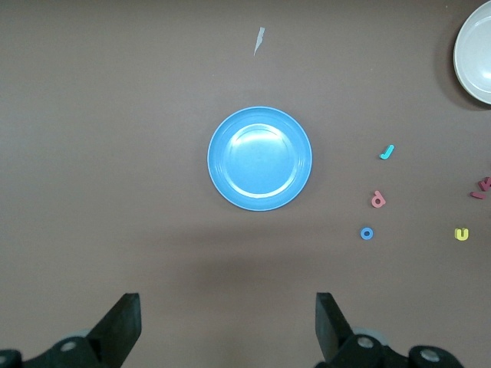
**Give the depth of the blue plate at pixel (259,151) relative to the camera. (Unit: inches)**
I'd estimate 22.9 inches.

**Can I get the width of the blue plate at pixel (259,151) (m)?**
About 0.197 meters, judging by the image.

